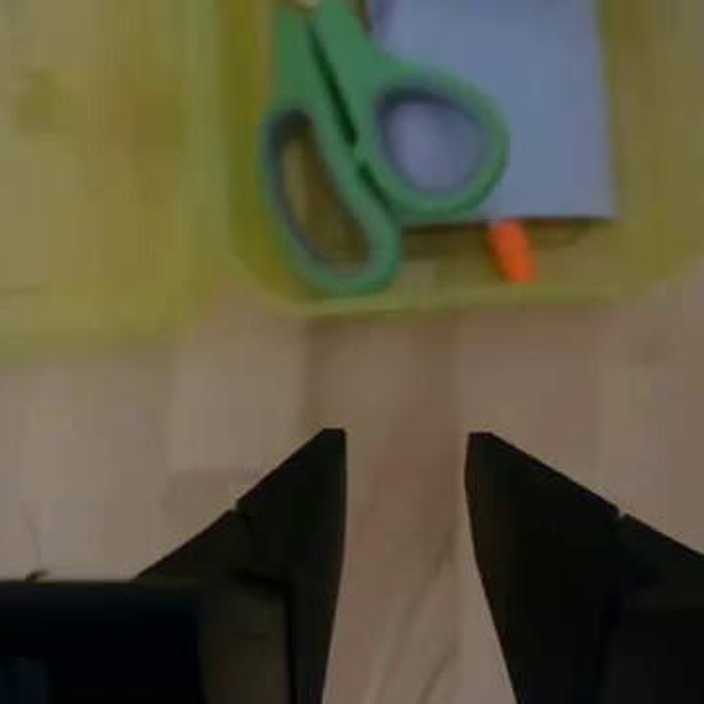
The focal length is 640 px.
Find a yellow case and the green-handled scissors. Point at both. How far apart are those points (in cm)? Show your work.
Yellow case: at (16, 204), depth ≈ 20.8 cm
Green-handled scissors: at (343, 85), depth ≈ 19.4 cm
Gap across the image ≈ 11.3 cm
Depth gap = 20.8 − 19.4 = 1.4 cm
Distance = √(gap across the image² + depth gap²) = √(11.3² + 1.4²) = 11.4 cm
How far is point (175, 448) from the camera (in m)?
0.20
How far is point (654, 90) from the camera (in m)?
0.21
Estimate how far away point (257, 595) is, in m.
0.06
